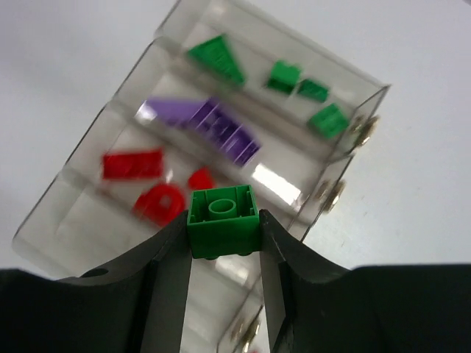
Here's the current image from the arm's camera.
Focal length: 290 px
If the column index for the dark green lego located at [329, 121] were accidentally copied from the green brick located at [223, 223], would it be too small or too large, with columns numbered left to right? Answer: too small
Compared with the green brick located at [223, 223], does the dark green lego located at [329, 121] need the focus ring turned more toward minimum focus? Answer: no
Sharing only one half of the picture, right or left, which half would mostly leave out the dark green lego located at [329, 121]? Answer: left
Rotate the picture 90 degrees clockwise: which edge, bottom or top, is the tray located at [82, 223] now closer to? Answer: top
